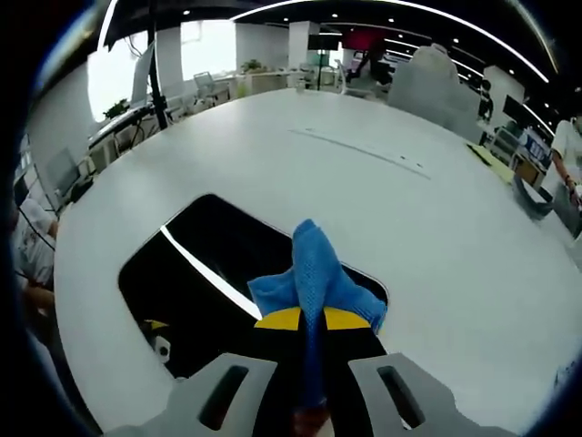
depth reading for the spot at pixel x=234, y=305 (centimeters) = 12.9
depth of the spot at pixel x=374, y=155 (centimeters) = 30.9
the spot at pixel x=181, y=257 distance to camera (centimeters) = 15.3
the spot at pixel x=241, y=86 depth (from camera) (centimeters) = 294.3
